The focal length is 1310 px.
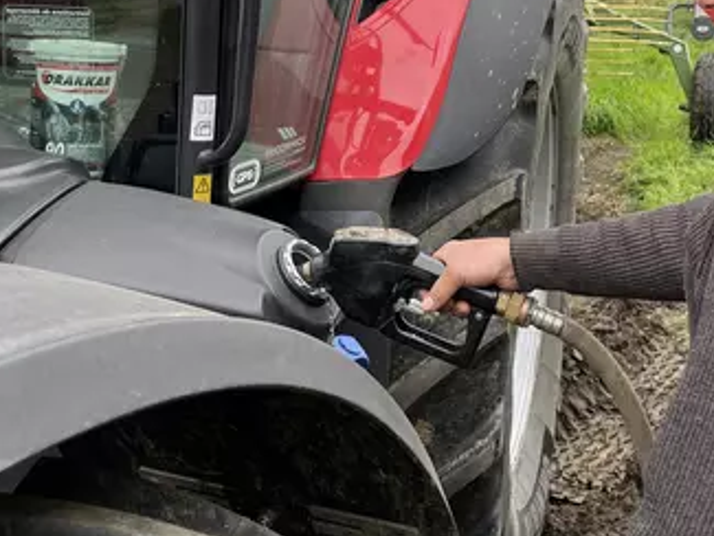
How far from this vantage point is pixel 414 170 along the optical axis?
2.16 metres

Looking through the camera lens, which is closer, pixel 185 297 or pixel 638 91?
pixel 185 297

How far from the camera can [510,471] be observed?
2563 mm

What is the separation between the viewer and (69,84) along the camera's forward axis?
1.76 m

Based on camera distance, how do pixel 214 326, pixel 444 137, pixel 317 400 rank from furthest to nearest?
pixel 444 137 > pixel 317 400 > pixel 214 326

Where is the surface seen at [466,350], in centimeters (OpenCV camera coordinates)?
(15, 11, 176)

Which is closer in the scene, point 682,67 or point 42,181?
point 42,181

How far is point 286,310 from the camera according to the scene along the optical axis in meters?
1.56

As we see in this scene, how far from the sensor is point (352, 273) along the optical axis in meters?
1.68

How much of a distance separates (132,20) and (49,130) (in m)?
0.19

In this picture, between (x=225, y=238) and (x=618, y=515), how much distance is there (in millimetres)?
1716

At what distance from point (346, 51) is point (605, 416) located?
1.69m

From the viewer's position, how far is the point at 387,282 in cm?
170

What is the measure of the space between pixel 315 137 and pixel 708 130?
204 inches

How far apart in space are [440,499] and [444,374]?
0.75 metres

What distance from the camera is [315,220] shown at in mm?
2084

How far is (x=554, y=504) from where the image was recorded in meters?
3.08

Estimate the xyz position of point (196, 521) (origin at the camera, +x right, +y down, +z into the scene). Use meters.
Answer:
(-0.13, 0.21, 1.10)

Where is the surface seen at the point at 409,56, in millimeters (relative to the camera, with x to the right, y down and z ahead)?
(89, -358, 2187)

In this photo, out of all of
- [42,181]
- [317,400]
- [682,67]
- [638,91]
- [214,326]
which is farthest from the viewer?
[638,91]

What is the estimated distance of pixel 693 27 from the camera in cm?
635

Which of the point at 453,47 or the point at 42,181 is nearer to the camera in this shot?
the point at 42,181

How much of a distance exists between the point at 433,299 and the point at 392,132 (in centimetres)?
47
